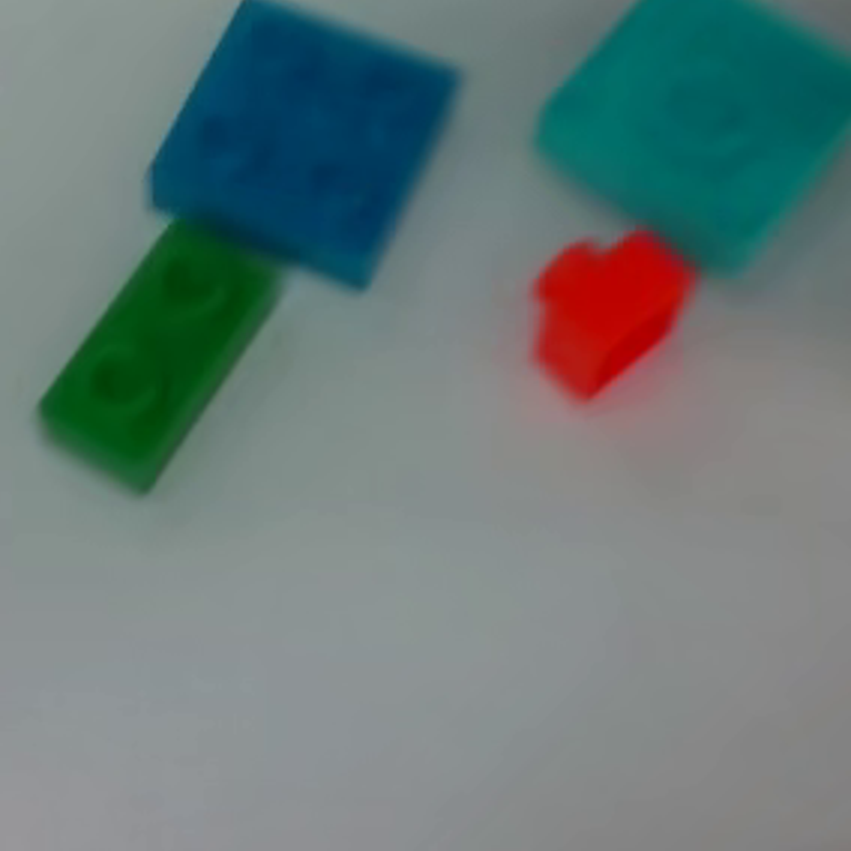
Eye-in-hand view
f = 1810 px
| the green brick real-world length | 34 mm. |
| lens-to-blue tile distance | 240 mm. |
| width of the green brick in scene | 17 mm. |
| the green brick camera range | 227 mm. |
